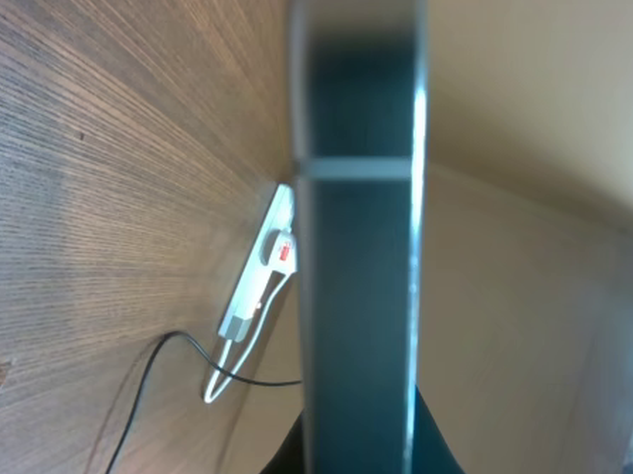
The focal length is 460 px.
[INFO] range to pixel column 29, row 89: 7.2in.
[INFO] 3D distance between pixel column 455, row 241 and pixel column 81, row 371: 30.1in.
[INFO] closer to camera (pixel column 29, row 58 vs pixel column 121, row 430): Pixel column 29, row 58.
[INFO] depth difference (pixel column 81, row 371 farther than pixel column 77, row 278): 1.6in.
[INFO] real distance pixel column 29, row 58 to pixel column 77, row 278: 4.7in.
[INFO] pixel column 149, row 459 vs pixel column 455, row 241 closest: Pixel column 149, row 459.
